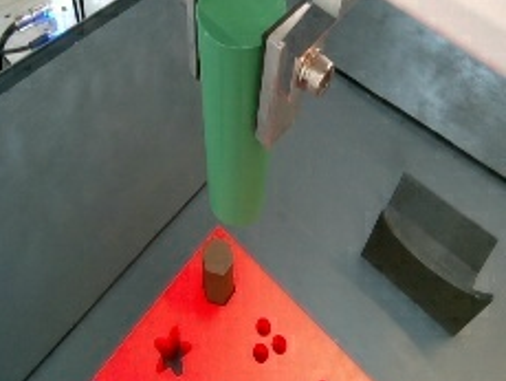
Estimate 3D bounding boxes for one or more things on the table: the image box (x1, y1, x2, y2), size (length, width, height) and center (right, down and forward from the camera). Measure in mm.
black curved block: [363, 174, 497, 335]; [118, 109, 66]; [220, 38, 452] mm

